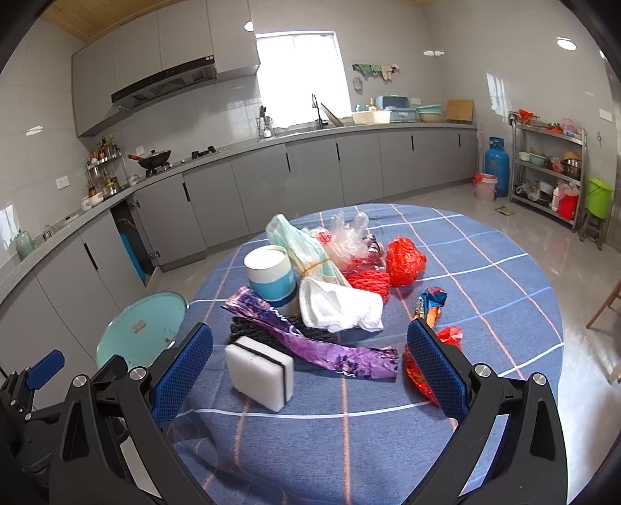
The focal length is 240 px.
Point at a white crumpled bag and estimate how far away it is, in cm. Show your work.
Pixel: (341, 307)
Opposite edges: (335, 331), (346, 286)
Span in the image = √((346 − 335)² + (331 − 286)²) = 46 px
Actual span ≈ 4.6 cm
Distance = focal length × actual span ÷ span in the image = 240 × 4.6 ÷ 46 = 24.0 cm
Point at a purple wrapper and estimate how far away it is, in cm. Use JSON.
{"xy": [310, 342], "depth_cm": 22.3}
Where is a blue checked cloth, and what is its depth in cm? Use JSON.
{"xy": [485, 272], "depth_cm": 29.4}
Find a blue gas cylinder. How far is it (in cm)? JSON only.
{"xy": [496, 165], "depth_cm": 185.4}
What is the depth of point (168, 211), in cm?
161.7
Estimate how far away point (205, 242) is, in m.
1.845
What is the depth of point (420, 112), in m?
2.087
